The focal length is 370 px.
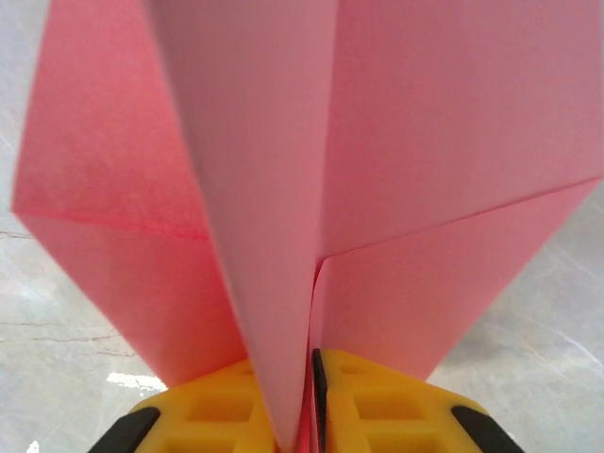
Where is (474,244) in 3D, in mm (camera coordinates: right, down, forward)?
(39, 4, 81)

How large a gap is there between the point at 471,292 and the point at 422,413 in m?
0.034

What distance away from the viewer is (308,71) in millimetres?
69

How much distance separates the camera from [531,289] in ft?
0.274

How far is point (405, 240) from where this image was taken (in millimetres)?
80

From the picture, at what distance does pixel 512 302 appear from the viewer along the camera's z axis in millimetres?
85

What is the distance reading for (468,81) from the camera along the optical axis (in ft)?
0.229

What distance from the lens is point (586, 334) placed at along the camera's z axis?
87 mm

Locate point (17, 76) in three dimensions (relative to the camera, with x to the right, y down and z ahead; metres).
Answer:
(-0.058, -0.031, 0.076)

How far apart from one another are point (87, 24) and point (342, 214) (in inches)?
2.48

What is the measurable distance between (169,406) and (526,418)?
0.302 ft

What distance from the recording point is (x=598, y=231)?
77 millimetres

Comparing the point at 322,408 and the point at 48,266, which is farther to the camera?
the point at 48,266

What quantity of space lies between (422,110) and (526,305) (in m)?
0.052

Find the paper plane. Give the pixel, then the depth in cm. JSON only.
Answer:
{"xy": [425, 190], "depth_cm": 7.6}

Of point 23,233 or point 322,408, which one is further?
point 23,233

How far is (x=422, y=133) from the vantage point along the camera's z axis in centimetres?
7.3
